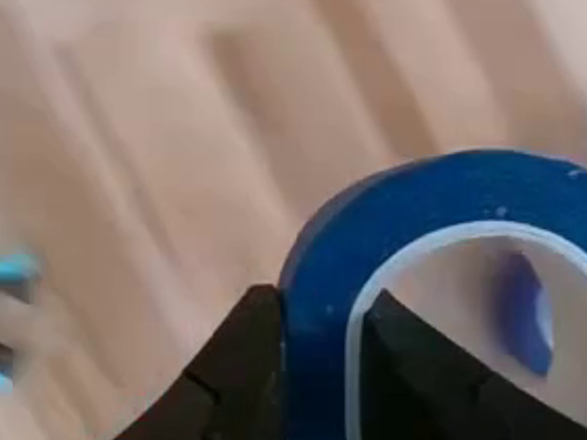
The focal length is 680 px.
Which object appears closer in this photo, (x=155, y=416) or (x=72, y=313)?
(x=155, y=416)

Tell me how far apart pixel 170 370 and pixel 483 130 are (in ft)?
0.487

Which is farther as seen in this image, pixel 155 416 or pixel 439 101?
pixel 439 101

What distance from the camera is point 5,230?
9.39 inches

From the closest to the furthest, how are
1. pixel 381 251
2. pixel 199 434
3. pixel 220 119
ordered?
1. pixel 199 434
2. pixel 381 251
3. pixel 220 119

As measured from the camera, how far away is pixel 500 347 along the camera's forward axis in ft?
0.863

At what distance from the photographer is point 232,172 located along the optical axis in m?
0.247

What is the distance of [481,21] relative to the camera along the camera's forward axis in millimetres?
252

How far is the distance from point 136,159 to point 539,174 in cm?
17.0

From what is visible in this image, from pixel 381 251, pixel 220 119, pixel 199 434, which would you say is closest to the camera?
pixel 199 434

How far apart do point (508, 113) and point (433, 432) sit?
8.28 inches

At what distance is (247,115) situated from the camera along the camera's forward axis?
0.245 m

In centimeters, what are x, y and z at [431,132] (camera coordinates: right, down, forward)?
(5.1, -3.3, 25.5)

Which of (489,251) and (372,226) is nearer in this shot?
(372,226)

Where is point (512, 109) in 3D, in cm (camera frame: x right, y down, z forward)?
(8.2, -4.2, 25.8)

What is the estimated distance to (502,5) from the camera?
0.828ft

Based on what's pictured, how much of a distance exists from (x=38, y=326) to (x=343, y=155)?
0.129 meters

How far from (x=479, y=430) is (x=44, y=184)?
0.207 metres

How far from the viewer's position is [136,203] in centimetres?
24.4

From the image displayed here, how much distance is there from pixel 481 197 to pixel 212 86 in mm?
159

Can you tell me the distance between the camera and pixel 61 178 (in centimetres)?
23.9

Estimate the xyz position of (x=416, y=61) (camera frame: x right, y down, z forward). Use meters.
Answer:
(0.045, -0.059, 0.251)

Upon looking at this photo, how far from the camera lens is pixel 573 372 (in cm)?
11.7
